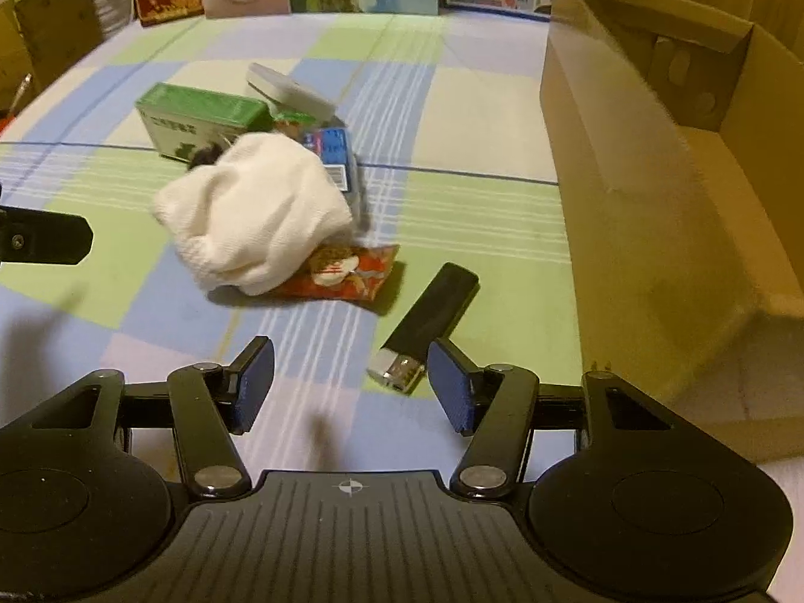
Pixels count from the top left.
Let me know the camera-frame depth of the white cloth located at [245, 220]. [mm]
It's about 226 mm away.

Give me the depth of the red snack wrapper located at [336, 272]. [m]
0.238 m or so.

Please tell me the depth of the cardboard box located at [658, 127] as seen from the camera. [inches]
Maybe 5.2 in.

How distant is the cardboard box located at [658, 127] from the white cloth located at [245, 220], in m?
About 0.192 m apart.

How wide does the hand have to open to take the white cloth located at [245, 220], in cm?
About 9.0 cm, judging by the image.

